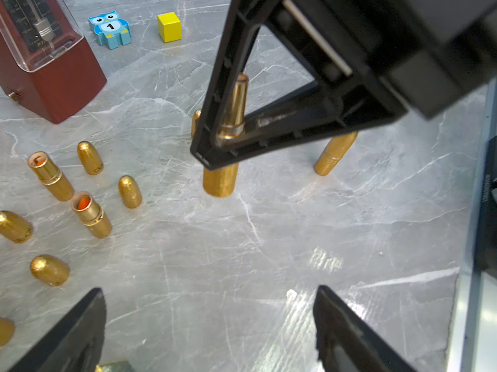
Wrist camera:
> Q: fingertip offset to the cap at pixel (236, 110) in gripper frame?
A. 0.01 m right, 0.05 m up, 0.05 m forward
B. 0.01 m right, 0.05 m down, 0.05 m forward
A
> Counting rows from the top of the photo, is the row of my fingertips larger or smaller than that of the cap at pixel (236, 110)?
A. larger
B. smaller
A
